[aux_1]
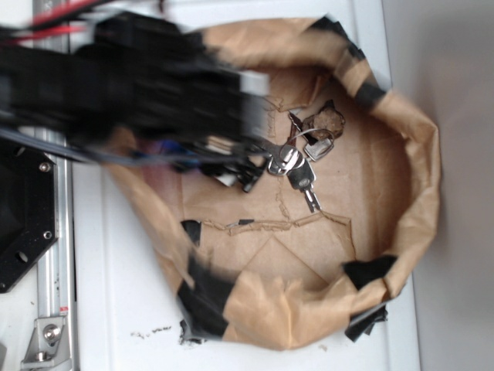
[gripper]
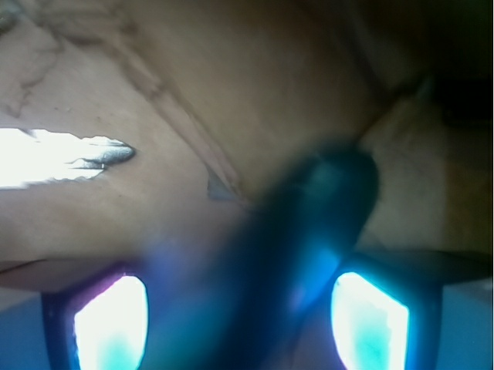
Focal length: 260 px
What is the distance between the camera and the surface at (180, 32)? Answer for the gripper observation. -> 8.6 centimetres
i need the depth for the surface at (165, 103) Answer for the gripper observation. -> 8.8 centimetres
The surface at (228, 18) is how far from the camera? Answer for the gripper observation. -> 8.7 centimetres
